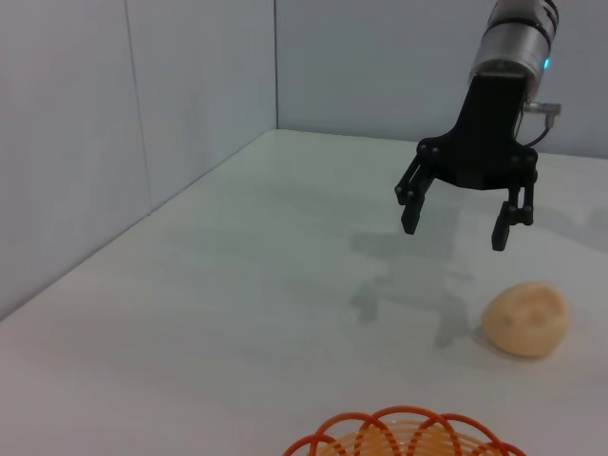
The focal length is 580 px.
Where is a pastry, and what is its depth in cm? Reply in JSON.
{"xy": [526, 320], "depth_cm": 43.9}
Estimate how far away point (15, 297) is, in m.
0.508
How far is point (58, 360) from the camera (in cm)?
44.6
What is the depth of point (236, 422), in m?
0.388
